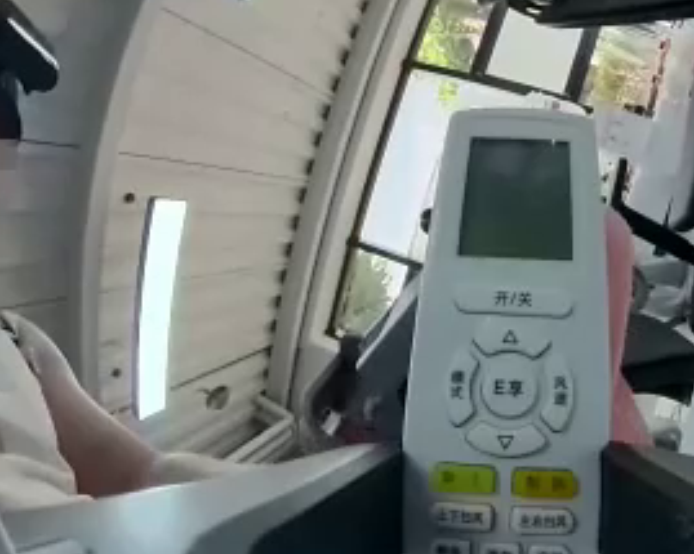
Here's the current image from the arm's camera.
Which has more distance from the camera: point (359,34) or the slim white rectangular plastic remote at (512,351)? Tell me briefly.
That would be point (359,34).
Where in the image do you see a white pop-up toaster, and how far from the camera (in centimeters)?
I don't see a white pop-up toaster.
